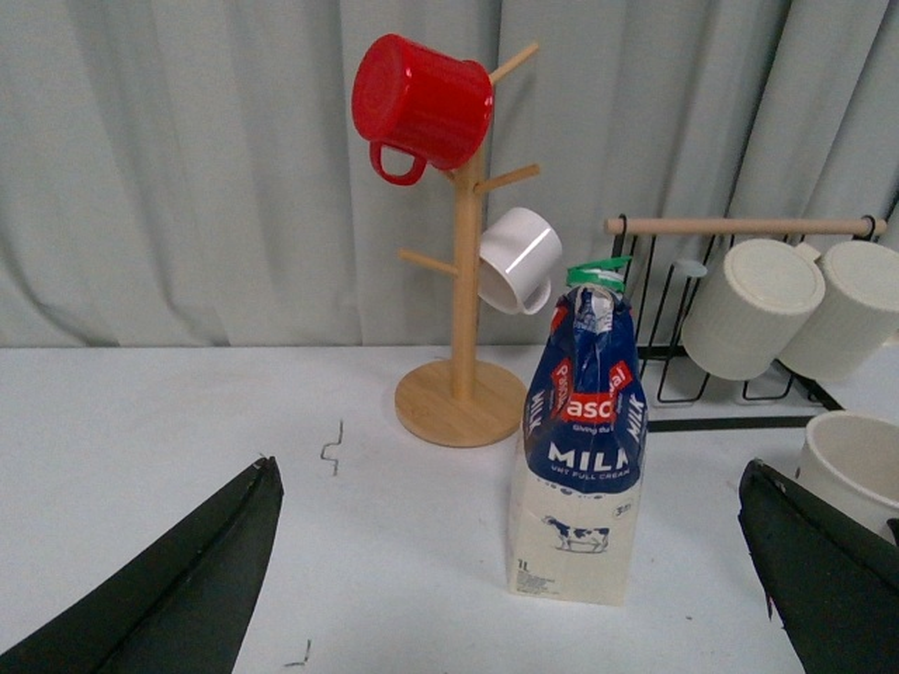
The horizontal offset in the image from the tool tip to the cup at 423,101 is 1 inch left.
The distance between the lens and the cup at 423,101 is 14 inches.
